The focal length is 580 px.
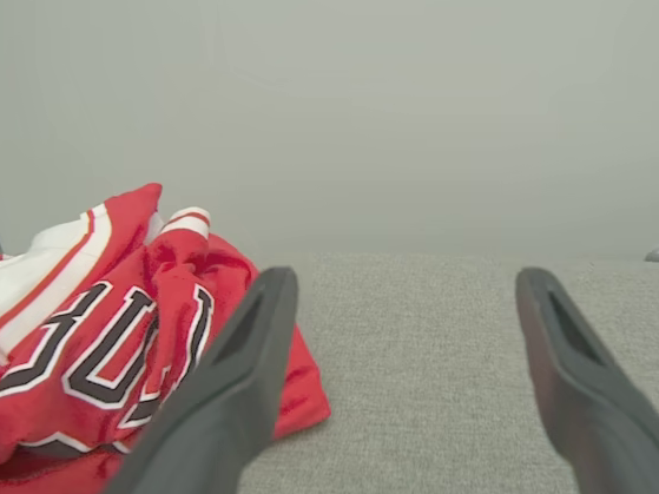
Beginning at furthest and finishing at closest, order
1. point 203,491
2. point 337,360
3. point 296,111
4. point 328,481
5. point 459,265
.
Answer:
point 296,111 → point 459,265 → point 337,360 → point 328,481 → point 203,491

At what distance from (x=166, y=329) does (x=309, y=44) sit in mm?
503

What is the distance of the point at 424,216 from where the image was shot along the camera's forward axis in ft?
2.42

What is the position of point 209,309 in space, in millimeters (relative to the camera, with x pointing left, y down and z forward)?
(53, 29, 273)

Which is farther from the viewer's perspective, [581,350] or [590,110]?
[590,110]

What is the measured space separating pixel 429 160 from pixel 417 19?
0.17 meters

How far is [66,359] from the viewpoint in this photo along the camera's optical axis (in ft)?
0.78

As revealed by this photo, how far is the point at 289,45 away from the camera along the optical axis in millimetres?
686

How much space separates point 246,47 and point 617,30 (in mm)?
422

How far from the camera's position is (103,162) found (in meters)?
0.82

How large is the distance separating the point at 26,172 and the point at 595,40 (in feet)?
2.51

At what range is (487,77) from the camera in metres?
0.64

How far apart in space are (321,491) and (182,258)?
0.428ft

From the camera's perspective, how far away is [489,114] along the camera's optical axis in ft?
2.16

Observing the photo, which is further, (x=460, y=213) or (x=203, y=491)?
(x=460, y=213)

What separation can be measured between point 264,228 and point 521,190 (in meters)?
0.35

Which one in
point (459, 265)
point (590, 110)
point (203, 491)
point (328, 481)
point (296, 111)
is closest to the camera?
point (203, 491)

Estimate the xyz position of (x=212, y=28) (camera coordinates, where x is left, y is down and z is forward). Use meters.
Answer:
(0.134, -0.255, 0.702)

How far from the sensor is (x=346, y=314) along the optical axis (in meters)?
0.37

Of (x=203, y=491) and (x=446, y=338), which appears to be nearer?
(x=203, y=491)

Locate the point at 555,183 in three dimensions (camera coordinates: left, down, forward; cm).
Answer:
(-27.6, -7.8, 67.2)

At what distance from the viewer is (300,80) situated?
2.302ft

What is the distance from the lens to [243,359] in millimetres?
85
